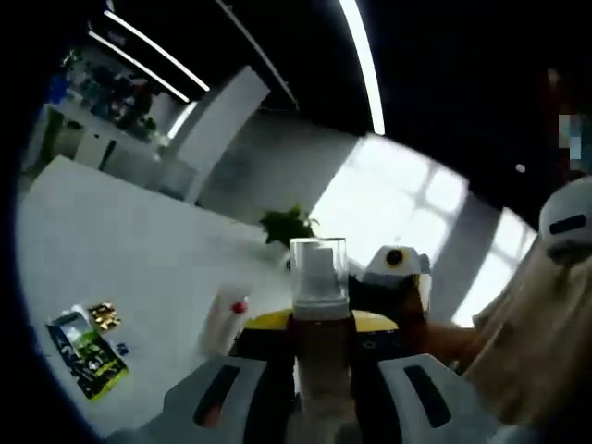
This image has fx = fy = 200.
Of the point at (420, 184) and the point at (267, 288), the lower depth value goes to the point at (267, 288).
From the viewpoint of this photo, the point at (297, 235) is 1.10 metres away.
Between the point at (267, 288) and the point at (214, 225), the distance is 0.57 metres.
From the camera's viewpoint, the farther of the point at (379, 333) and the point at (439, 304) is the point at (439, 304).
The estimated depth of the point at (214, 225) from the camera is 1.07 metres.
